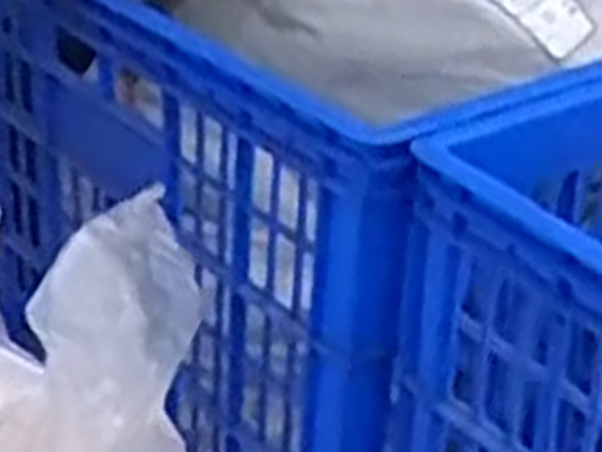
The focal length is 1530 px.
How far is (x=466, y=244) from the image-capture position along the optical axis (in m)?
1.054

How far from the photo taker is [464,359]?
1.106 metres

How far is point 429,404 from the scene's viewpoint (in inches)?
45.16

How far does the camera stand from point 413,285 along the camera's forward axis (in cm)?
111.8

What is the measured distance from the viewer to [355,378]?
3.929ft

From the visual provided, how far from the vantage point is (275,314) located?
122.4 cm

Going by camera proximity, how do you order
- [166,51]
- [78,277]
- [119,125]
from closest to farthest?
[78,277]
[166,51]
[119,125]

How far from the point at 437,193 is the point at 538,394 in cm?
15.5

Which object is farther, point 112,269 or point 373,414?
point 373,414

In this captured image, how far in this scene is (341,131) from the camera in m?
1.083

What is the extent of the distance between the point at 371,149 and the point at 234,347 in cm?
29.1

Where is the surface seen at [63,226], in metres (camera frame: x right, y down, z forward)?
(-0.230, 0.001, 1.483)

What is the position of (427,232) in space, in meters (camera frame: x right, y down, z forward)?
(0.089, 0.005, 1.080)

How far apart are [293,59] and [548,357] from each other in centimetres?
38.4

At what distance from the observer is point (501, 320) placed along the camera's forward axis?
1.062 metres

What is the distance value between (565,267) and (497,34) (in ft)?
1.058

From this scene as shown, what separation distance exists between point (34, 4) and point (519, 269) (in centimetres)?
54.8

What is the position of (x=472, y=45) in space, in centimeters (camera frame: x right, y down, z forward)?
(14.0, -14.7, 124.4)

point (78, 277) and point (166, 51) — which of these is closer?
point (78, 277)

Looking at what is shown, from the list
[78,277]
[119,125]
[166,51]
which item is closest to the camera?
[78,277]

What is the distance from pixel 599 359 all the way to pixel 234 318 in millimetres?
366

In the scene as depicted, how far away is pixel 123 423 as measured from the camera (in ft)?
1.283
